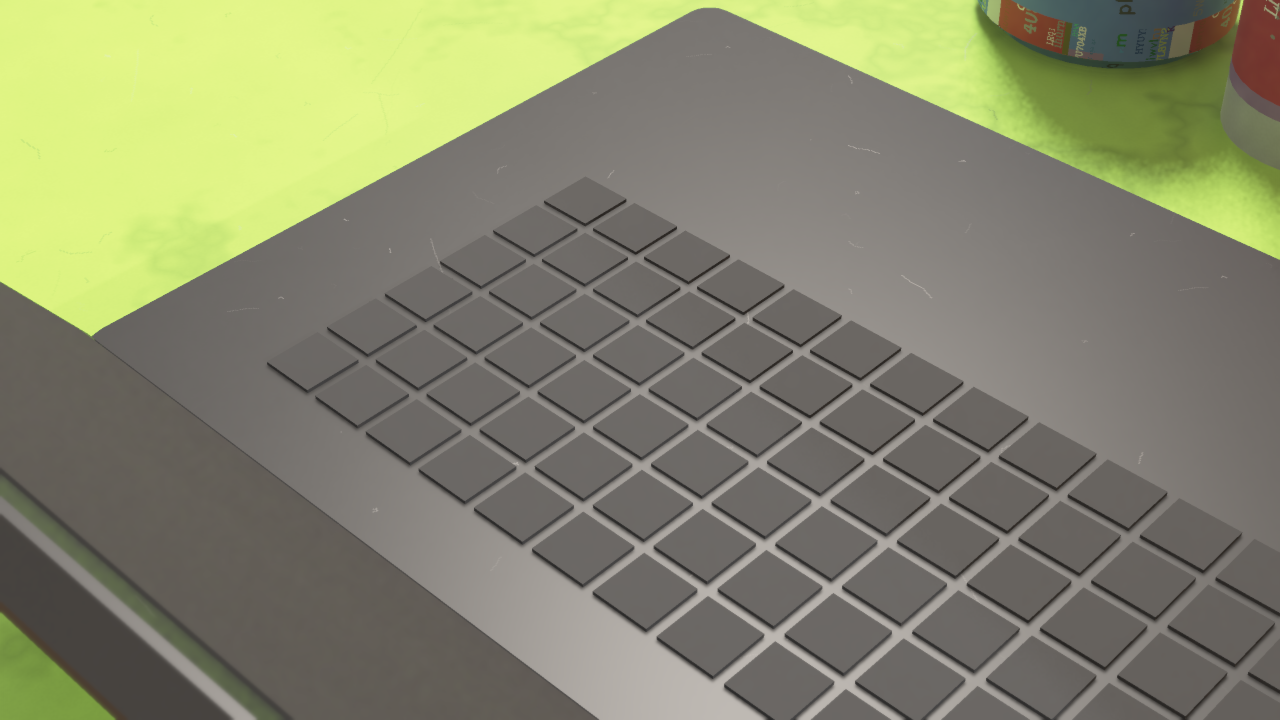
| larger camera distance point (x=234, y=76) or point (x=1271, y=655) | Point (x=234, y=76). |
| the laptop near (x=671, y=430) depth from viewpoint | 46 cm. |
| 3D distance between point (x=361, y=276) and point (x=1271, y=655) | 24 cm. |
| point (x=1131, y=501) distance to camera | 44 cm. |
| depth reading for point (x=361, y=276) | 51 cm. |
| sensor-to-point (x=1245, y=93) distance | 56 cm. |
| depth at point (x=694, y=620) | 41 cm. |
